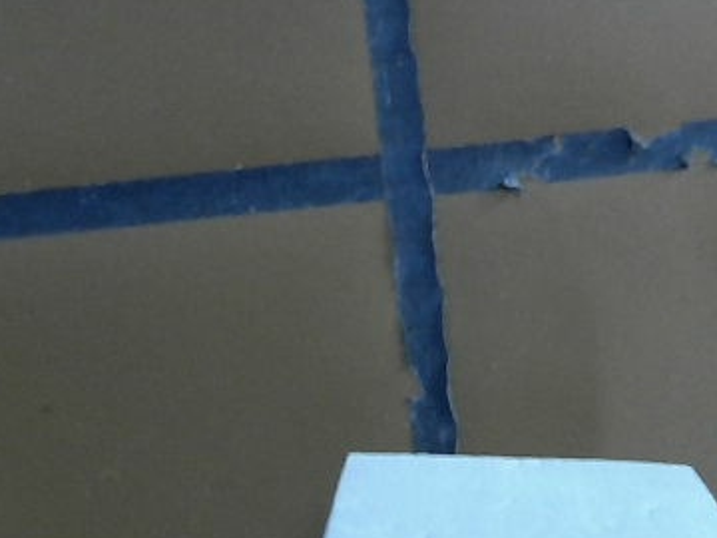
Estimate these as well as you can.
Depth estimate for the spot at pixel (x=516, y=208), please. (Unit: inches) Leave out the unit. 7
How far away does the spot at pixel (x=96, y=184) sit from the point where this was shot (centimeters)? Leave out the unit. 20
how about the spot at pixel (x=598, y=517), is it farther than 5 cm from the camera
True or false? true
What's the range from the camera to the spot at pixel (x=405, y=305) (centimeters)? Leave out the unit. 19
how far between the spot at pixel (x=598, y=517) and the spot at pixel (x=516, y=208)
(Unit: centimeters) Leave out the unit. 10
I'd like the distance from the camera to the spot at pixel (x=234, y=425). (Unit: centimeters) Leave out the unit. 20
